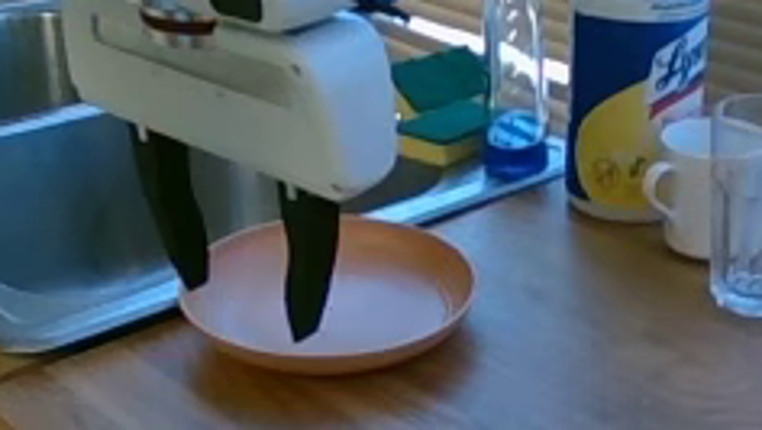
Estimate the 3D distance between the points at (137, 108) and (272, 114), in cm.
10.3
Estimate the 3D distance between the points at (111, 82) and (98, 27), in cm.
2.7
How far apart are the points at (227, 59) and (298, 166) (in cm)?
5.9
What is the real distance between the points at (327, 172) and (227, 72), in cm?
7.1
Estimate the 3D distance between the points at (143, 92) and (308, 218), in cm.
10.9
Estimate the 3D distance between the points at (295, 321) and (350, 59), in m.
0.156
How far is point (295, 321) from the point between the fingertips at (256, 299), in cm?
4.5
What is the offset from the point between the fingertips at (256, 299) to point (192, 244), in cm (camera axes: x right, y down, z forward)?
-3.6, -3.0, 0.3
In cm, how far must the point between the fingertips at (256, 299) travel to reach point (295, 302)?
5.0
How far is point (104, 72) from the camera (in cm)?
64.1
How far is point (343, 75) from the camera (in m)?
0.544
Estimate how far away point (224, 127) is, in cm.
60.2
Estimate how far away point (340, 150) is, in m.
0.556
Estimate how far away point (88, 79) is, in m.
0.652
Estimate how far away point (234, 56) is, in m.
0.578
